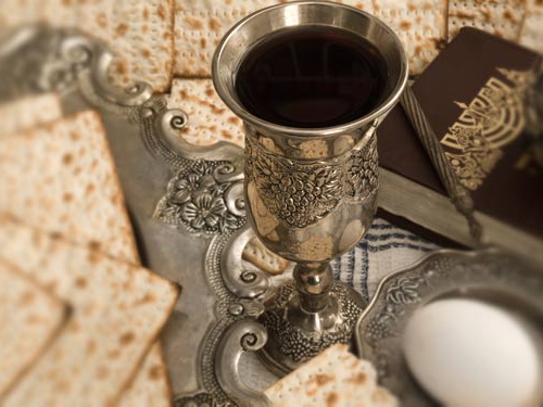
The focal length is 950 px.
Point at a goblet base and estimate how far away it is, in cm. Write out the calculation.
Pixel: (307, 326)
Endpoints: (259, 353), (362, 297)
Span in pixels = sqrt((362 - 259)^2 + (353 - 297)^2) = 117 px
Physical span: about 5.8 cm
Distance from the camera = focal length * physical span / span in pixels = 950 * 5.8 / 117 = 47.1 cm
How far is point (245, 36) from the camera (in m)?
0.378
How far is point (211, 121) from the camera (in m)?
0.504
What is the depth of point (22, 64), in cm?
29.9
